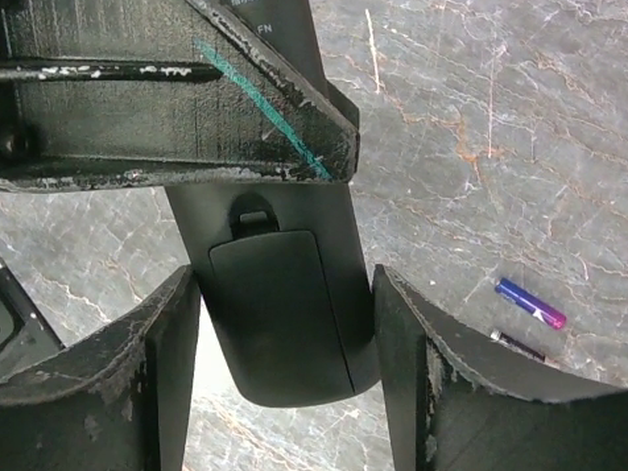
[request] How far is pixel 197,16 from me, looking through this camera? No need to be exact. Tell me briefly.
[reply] Looks like 4 inches.
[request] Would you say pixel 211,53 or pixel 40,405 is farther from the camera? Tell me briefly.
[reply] I'd go with pixel 211,53.
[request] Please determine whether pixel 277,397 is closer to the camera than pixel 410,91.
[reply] Yes
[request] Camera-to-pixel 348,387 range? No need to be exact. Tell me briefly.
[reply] That's 6 inches.
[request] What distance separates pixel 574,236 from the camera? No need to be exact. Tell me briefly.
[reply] Looks like 13 inches.
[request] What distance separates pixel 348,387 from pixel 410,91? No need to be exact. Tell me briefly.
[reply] About 11 inches.
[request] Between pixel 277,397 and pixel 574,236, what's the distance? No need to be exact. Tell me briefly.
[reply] It's about 10 inches.
